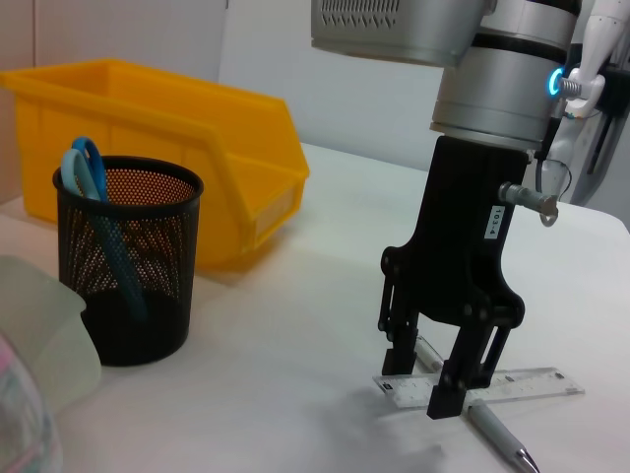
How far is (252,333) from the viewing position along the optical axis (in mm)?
409

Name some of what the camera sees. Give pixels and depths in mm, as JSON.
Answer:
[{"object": "ruler", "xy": [526, 385], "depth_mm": 405}]

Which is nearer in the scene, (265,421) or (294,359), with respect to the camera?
(265,421)

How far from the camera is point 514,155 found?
266mm

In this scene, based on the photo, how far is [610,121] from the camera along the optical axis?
1.86 metres

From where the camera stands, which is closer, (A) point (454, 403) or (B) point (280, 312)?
(A) point (454, 403)

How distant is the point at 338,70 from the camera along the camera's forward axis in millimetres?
840

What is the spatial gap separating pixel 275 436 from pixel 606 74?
1815mm

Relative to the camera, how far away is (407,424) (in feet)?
1.15

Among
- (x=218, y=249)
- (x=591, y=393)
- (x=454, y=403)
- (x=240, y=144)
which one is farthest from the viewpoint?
(x=240, y=144)

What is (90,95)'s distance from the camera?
44.2cm

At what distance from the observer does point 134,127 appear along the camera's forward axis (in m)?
0.44

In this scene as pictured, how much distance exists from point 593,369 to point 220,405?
0.898 ft

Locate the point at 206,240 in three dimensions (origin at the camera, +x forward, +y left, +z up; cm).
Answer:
(46.0, 7.8, -0.1)

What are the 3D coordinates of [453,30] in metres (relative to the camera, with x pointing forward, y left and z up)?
(0.235, -0.056, 0.081)

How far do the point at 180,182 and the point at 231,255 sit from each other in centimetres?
9.4

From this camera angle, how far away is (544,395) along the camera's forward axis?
1.309ft

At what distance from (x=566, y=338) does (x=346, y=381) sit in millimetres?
203
